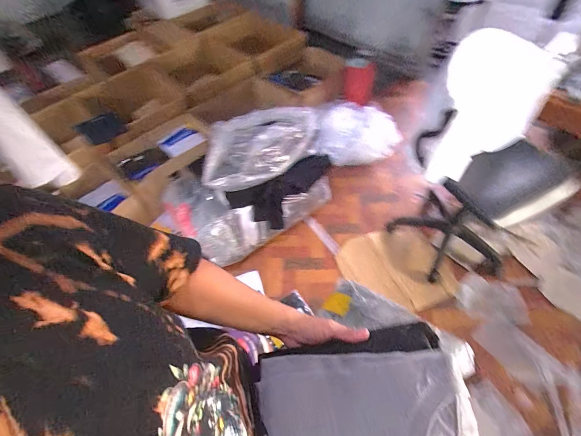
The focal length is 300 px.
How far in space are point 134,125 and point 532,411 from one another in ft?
8.504

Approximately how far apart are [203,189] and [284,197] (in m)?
0.392

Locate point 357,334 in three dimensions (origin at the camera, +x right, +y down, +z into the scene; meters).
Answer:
(0.101, 0.176, 0.446)

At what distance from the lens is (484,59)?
1.096 m

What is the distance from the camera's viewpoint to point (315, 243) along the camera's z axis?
5.221 ft

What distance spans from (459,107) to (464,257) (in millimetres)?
715

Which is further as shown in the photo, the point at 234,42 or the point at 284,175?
the point at 234,42

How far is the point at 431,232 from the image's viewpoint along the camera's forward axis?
1.517m

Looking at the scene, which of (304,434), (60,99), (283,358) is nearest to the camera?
(304,434)

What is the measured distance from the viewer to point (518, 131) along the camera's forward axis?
4.011 ft

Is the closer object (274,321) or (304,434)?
(304,434)

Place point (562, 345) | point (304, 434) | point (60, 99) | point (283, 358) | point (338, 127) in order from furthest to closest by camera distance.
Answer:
1. point (60, 99)
2. point (338, 127)
3. point (562, 345)
4. point (283, 358)
5. point (304, 434)

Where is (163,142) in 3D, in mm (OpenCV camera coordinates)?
(-824, -492, 1919)

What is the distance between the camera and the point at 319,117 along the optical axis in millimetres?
1770

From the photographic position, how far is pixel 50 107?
2176mm

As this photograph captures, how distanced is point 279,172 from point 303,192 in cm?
18.6

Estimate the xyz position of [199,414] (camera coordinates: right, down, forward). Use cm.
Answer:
(-8.6, 18.4, 27.6)

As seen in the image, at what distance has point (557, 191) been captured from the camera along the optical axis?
3.543ft

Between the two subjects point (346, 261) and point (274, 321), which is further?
point (346, 261)

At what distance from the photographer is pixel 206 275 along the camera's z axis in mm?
427

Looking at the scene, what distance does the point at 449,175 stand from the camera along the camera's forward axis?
1155 millimetres

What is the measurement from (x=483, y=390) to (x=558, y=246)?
0.811 meters

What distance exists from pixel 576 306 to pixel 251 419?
5.240 ft
